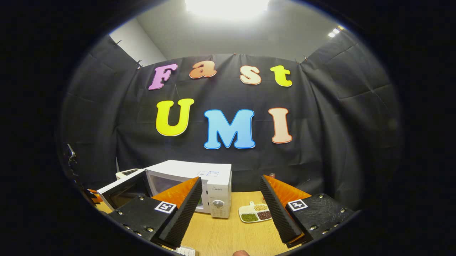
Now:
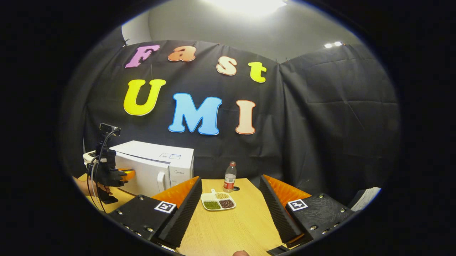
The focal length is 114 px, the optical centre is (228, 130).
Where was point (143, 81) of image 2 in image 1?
[171, 102]
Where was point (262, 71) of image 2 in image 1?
[286, 74]
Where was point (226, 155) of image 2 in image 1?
[264, 166]
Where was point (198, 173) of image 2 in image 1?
[236, 187]
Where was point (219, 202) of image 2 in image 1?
[257, 213]
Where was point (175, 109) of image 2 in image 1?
[208, 126]
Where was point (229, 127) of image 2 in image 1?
[265, 137]
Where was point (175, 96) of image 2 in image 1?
[206, 113]
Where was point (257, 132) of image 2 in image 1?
[294, 139]
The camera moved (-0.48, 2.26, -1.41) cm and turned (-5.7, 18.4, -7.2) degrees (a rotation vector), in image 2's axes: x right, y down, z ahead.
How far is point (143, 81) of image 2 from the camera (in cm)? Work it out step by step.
In image 1: (171, 102)
Lens distortion: too large to triangulate
Depth by eye ≈ 59.5 cm
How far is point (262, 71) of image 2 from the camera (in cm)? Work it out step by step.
In image 1: (286, 74)
Lens distortion: too large to triangulate
Depth by eye ≈ 94.7 cm
